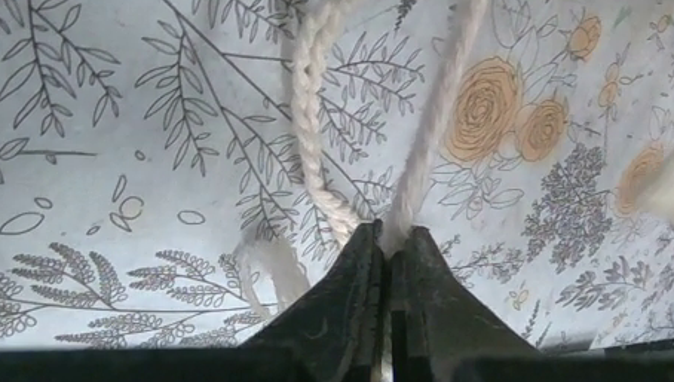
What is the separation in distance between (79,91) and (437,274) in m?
0.088

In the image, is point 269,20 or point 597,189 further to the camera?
point 597,189

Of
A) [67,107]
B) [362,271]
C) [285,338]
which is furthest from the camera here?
[67,107]

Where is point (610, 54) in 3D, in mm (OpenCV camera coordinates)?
(114, -57, 252)

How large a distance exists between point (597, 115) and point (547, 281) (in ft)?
0.289

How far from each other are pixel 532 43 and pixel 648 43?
8.2 cm

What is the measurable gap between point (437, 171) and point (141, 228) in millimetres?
101

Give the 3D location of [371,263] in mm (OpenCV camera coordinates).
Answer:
(6, 12, 109)

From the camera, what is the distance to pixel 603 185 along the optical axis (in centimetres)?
29.7

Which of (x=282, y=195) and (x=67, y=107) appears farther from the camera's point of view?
(x=282, y=195)

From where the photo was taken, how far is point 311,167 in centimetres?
18.5

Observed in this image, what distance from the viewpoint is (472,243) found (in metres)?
0.254

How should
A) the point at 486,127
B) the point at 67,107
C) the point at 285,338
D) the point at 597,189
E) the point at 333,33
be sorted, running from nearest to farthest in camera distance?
the point at 285,338
the point at 67,107
the point at 333,33
the point at 486,127
the point at 597,189

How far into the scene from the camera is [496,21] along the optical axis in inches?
8.02

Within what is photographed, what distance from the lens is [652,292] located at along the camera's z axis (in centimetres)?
40.2

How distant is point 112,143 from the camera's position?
151mm

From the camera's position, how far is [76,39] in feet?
0.446

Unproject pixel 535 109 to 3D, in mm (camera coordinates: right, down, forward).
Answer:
(76, -31, 238)

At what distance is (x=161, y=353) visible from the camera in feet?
0.114

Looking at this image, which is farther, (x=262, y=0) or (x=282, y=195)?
(x=282, y=195)

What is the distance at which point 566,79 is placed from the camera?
24.1 cm

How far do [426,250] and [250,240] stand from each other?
82 millimetres

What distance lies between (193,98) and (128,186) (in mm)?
26
